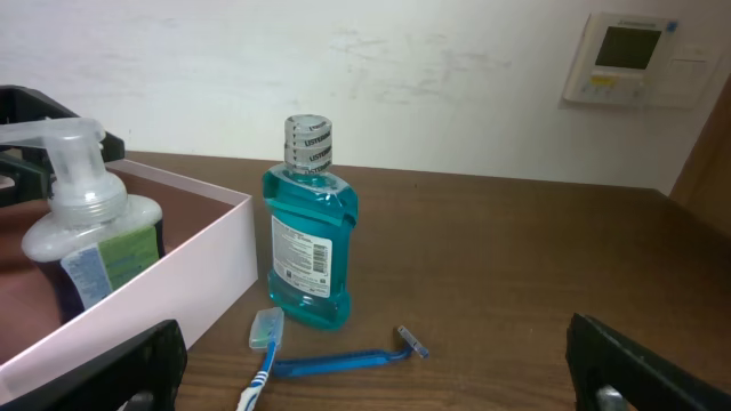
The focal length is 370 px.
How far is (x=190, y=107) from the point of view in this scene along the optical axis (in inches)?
22.79

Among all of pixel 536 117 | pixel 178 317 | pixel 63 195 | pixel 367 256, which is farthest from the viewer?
pixel 536 117

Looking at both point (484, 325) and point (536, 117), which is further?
point (536, 117)

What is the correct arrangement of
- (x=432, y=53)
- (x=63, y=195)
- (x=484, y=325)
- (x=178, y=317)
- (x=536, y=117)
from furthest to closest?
(x=536, y=117)
(x=432, y=53)
(x=484, y=325)
(x=178, y=317)
(x=63, y=195)

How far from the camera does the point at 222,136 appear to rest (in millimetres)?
602

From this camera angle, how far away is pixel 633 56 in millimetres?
545

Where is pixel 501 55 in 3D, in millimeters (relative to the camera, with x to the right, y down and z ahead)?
(208, -222, 549)

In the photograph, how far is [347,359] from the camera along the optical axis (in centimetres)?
28.4

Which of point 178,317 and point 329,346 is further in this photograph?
point 329,346

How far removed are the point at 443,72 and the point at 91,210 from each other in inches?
19.08

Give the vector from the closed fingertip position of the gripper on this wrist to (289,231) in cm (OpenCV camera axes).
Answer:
(-5.3, -1.5, 17.9)

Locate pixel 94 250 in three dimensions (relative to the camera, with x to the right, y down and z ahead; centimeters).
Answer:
(-17.4, 3.0, 23.8)

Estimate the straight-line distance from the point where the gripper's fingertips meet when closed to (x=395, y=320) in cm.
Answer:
25.1

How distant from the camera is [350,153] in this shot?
0.622m

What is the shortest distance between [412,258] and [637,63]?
468 mm

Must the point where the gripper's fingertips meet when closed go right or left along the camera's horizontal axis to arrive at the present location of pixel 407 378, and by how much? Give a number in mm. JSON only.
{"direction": "right", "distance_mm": 35}

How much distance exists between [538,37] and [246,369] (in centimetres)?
56.7

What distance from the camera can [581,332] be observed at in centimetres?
8.7

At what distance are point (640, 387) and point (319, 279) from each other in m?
0.234

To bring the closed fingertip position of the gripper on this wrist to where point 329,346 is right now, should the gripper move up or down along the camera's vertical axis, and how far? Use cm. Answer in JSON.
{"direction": "down", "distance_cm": 8.1}

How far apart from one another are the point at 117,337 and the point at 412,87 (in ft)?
1.608

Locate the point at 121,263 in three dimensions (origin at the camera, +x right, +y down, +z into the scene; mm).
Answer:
(-163, 40, 250)

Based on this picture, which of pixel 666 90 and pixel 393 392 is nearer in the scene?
pixel 393 392

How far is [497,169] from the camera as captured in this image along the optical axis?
64.2cm

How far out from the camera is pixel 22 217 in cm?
31.8

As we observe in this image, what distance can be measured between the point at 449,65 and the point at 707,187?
47.6 cm

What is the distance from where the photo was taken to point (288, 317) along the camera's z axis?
1.060 feet
